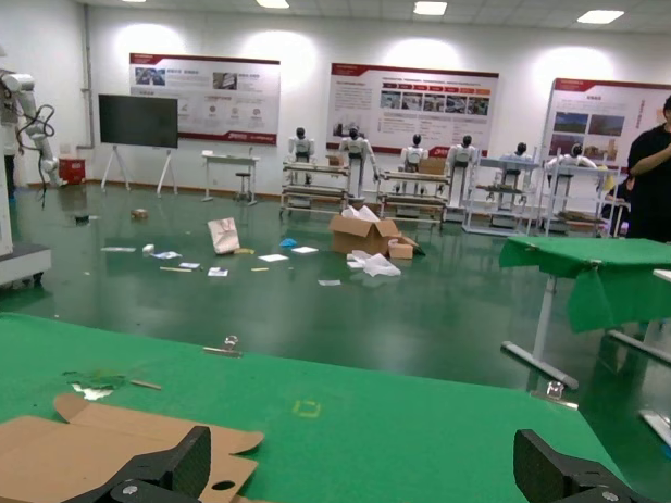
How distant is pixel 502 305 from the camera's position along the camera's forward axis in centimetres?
327.6

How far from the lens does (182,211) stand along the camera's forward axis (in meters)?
5.669

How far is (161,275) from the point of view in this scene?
3.386m

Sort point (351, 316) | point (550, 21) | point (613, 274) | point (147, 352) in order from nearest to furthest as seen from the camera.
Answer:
point (147, 352), point (613, 274), point (351, 316), point (550, 21)

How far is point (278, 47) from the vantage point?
244.35 inches

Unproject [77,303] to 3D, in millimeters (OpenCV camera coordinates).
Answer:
(-1683, 342, 2762)

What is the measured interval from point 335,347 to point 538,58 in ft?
17.316

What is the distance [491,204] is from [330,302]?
138.77 inches

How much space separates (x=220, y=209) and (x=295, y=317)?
11.539 ft

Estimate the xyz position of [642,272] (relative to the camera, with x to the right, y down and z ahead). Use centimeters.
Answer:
(139.6, 9.5, 191.3)

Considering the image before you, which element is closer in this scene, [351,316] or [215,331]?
[215,331]

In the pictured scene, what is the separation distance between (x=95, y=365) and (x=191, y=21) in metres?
6.752

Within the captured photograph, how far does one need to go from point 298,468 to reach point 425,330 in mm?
2360

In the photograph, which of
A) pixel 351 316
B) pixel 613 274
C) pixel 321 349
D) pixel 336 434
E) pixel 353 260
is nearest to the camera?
pixel 336 434

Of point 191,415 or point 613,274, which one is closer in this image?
point 191,415

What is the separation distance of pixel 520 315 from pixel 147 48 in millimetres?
6347

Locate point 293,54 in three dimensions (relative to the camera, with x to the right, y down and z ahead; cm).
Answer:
(-61.8, -286.5, 621.8)

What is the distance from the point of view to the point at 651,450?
176.1 cm

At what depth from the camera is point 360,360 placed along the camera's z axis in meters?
2.367

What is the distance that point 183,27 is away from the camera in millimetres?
6246

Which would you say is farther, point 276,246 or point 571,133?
point 571,133

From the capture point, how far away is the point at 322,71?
20.413 feet

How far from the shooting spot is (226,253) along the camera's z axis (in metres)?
4.079
